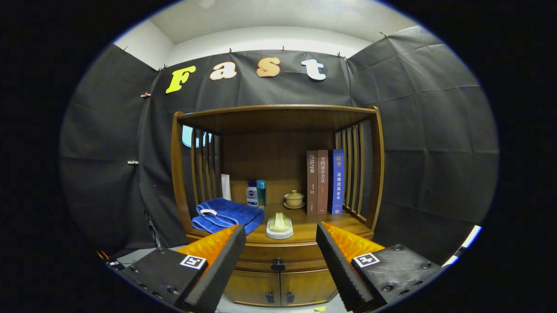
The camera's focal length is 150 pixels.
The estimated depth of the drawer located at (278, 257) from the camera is 31.4 centimeters.
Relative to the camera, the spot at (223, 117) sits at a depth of 37.7 centimeters.
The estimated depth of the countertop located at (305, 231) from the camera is 38.5 centimeters.
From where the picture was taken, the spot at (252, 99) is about 104.4 centimeters away.
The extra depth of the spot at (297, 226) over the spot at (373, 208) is 8.5 centimeters.
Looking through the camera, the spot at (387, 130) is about 78.9 centimeters away.
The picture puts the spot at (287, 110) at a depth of 34.8 centimeters.
